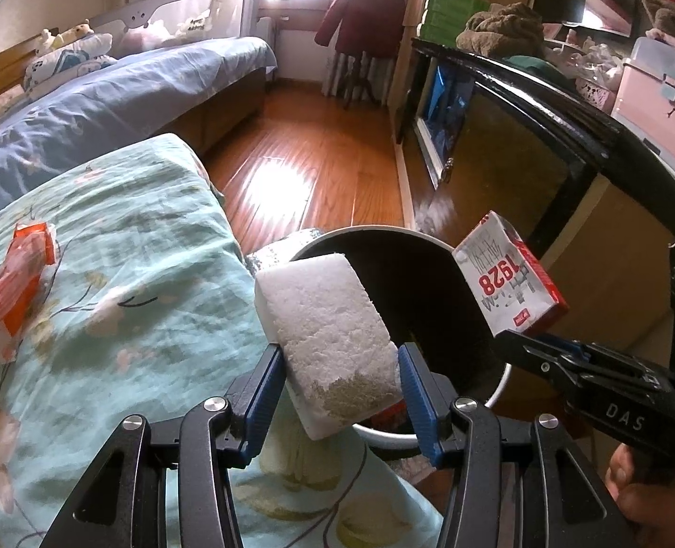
Let me know the depth of the white foam block @ (x=328, y=324). Use centimetres.
Answer: 12.0
The white trash bin @ (x=494, y=391) or point (x=379, y=116): which one is farther away from the camera?
Answer: point (x=379, y=116)
Is point (x=361, y=403) nearer to the camera than the carton @ (x=509, y=280), or the other way round?
Answer: point (x=361, y=403)
